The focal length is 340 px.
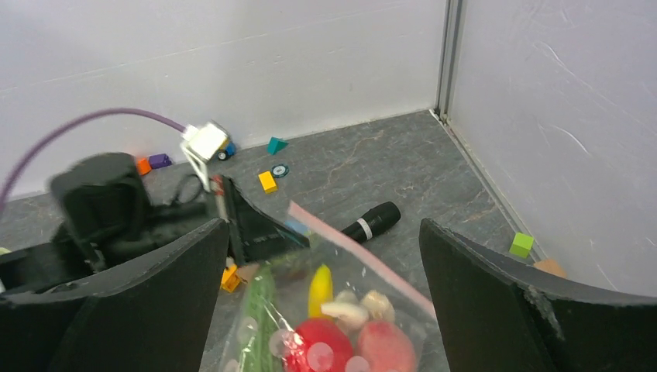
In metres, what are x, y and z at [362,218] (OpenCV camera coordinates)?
(0.058, 0.052, 0.554)

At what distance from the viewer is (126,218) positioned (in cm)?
30.2

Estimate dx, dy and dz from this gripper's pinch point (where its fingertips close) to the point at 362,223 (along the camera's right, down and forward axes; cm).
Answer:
(6.0, 4.2, 39.5)

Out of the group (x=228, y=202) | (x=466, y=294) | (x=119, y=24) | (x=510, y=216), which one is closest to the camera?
(x=466, y=294)

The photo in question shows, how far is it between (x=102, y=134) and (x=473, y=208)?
0.792 metres

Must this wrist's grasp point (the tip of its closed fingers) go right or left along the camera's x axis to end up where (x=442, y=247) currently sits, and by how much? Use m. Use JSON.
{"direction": "right", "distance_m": 0.043}

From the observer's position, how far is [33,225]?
28.29 inches

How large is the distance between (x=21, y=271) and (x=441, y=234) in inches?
13.37

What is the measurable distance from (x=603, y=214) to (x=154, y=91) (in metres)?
0.791

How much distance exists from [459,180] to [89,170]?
0.569 metres

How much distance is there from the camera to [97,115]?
71.3 centimetres

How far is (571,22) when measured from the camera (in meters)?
0.399

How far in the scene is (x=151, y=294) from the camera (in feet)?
0.277

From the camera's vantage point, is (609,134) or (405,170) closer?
(609,134)

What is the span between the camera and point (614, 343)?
0.170 feet

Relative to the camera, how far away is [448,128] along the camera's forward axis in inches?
29.47

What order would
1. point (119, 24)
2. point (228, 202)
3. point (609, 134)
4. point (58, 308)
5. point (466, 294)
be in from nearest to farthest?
point (58, 308)
point (466, 294)
point (228, 202)
point (609, 134)
point (119, 24)

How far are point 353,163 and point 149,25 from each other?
46.3cm

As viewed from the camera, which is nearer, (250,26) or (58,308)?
(58,308)

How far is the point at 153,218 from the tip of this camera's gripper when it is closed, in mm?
249

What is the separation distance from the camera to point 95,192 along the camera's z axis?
10.80 inches

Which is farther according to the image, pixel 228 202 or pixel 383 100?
pixel 383 100

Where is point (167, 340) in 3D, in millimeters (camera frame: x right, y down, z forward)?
(-44, 43, 93)

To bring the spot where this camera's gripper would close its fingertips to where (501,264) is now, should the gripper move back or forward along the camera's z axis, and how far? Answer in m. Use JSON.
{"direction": "back", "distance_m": 0.057}

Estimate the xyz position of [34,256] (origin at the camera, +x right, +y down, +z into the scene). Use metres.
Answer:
(-0.259, 0.061, 0.294)

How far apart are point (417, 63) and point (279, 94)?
31.3 centimetres

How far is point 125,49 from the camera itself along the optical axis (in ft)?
2.069
